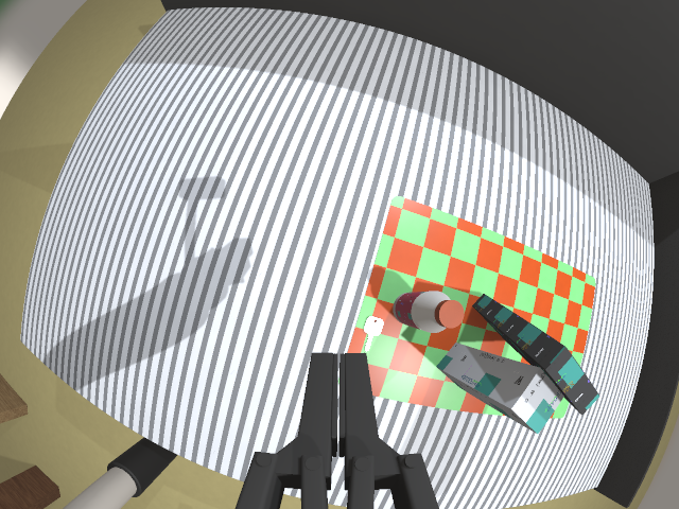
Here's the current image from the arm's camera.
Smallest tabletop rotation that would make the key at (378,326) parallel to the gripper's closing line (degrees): 73
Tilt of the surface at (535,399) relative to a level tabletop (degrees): 0
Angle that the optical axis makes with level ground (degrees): 81
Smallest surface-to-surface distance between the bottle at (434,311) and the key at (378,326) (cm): 2
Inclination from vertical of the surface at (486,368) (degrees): 0
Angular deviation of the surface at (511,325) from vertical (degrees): 0
